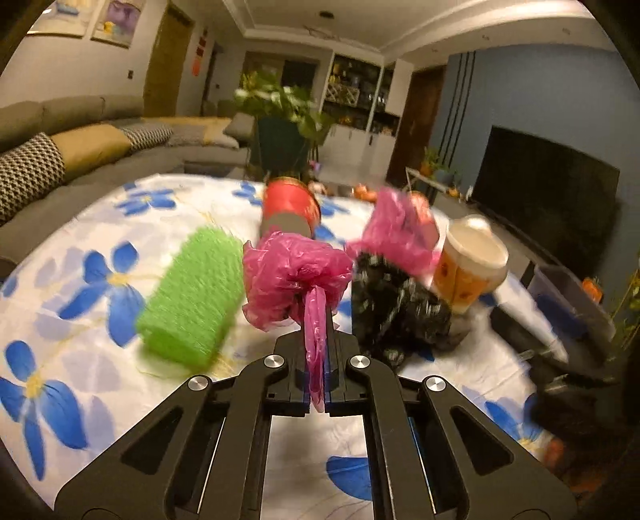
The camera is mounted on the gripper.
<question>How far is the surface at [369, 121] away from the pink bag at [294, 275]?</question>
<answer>201.7 inches</answer>
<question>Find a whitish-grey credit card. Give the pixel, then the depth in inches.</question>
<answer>This image doesn't seem to have a whitish-grey credit card in it.</answer>
